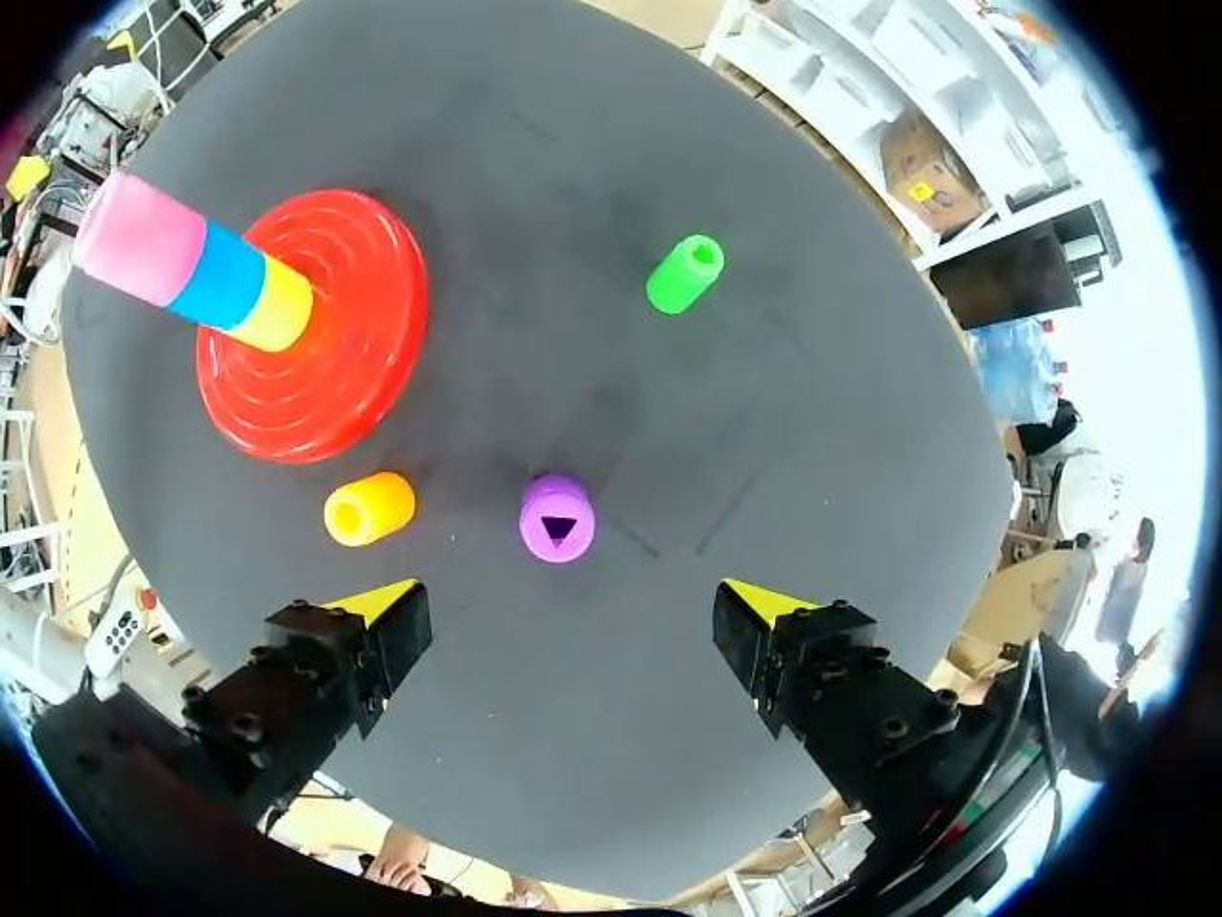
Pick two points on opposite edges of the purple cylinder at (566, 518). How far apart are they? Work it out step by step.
Real size ≈ 3.1 cm
Edges: (520, 518), (594, 518)
Size in the image = 594 − 520 = 74 px
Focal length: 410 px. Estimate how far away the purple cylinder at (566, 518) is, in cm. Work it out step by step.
Distance = focal length × real size / size in the image = 410 × 3.1 / 74 = 17.2 cm
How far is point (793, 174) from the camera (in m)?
0.231
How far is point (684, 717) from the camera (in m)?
0.228
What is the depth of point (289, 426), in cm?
17.5
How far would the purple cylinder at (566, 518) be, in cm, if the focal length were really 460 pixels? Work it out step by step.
Distance = focal length × real size / size in the image = 460 × 3.1 / 74 = 19.3 cm
